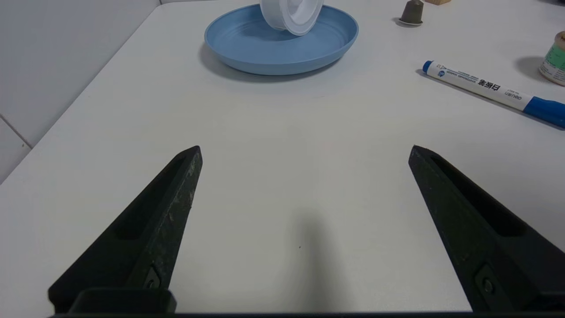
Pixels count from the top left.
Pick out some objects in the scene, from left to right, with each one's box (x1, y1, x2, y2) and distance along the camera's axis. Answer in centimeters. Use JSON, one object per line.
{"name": "blue plate", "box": [205, 4, 358, 75], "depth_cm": 39.9}
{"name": "blue whiteboard marker", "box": [423, 61, 565, 128], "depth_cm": 25.2}

